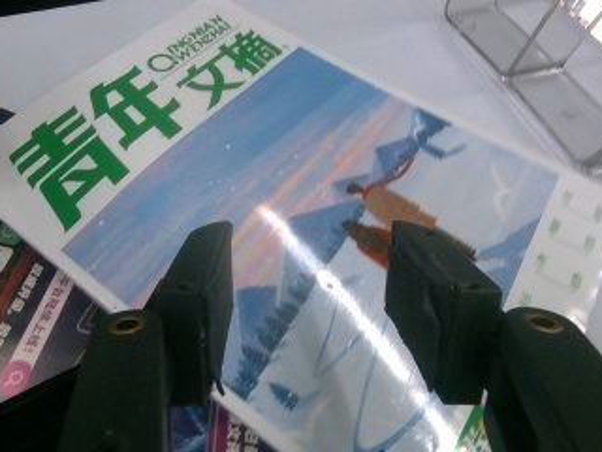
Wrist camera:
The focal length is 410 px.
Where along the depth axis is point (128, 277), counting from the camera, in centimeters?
roughly 15.7 cm

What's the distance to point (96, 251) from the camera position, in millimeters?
roughly 161 mm

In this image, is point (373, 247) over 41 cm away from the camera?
no

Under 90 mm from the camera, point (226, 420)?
no

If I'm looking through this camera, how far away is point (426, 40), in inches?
roughly 12.0 in

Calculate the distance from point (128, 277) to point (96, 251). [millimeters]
roughly 19 mm

